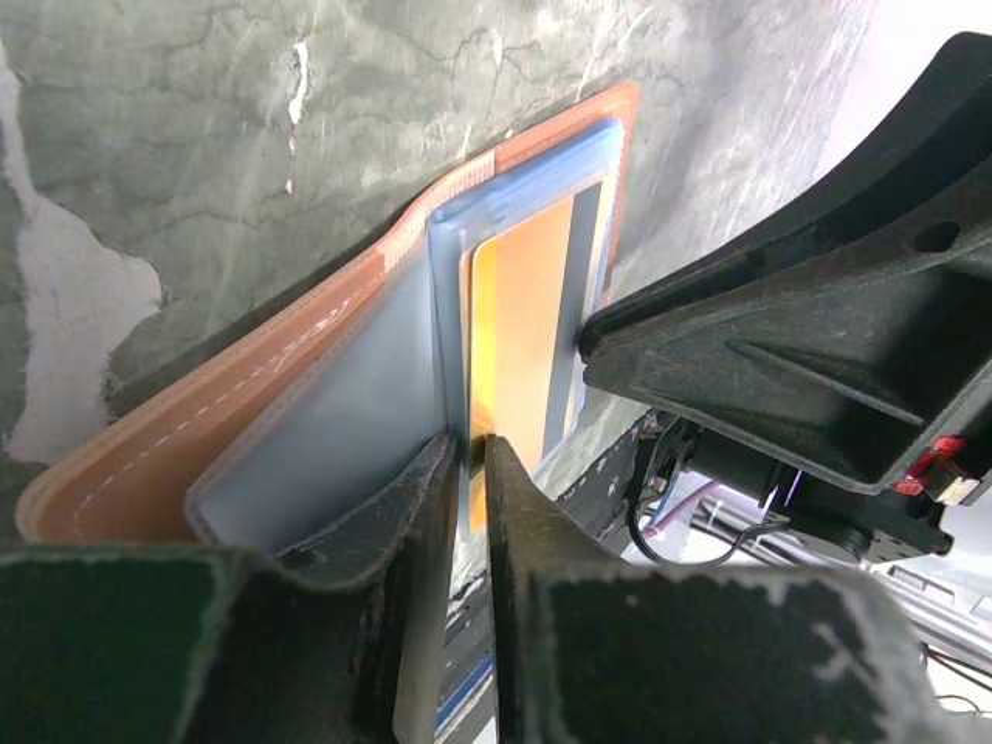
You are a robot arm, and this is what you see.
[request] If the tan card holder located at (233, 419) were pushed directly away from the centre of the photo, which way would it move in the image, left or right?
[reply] Left
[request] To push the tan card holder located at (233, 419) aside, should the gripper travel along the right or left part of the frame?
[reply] Left
